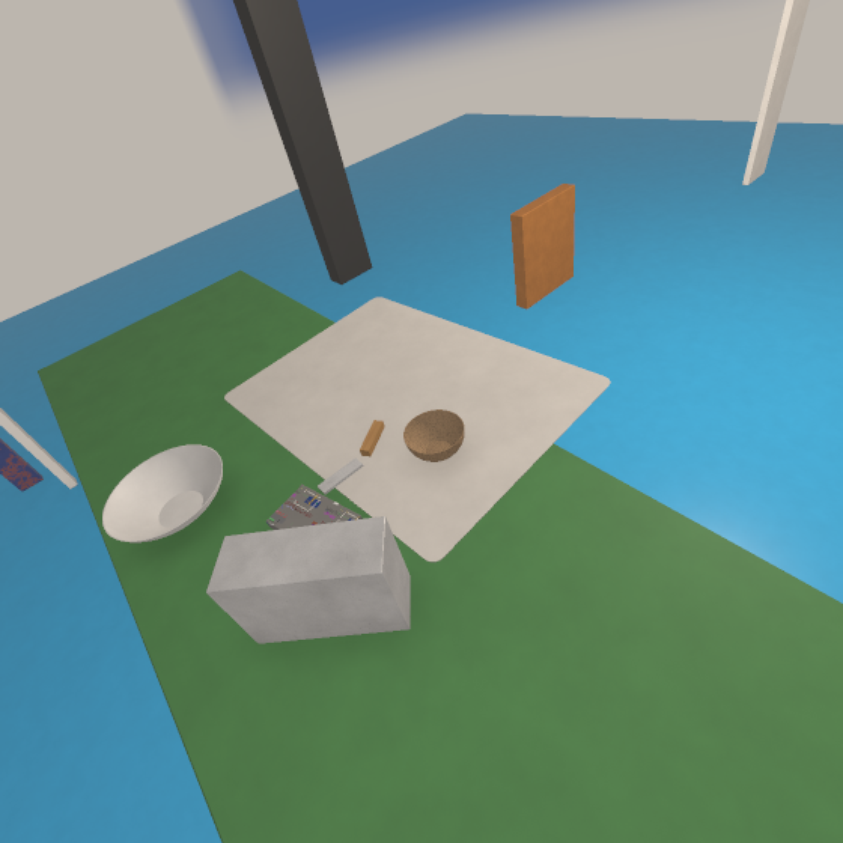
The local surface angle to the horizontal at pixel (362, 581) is 88°.
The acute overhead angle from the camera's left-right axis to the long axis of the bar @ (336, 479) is 41°.
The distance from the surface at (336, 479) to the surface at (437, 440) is 14.9 centimetres.
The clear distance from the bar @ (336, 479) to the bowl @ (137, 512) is 12.6 centimetres.
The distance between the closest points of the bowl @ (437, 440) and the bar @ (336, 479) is 7.2 centimetres.
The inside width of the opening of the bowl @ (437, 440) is 8.0 centimetres.
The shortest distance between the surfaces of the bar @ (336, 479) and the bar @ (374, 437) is 1.0 centimetres.
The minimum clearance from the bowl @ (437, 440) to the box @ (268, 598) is 14.6 centimetres.
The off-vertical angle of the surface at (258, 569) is 90°.
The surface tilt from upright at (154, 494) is 54°.
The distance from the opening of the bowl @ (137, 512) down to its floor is 4.4 centimetres.
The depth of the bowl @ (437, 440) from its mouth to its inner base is 3.8 centimetres.
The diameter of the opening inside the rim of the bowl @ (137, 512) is 16.0 centimetres.
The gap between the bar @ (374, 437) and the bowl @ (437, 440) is 5.8 centimetres.
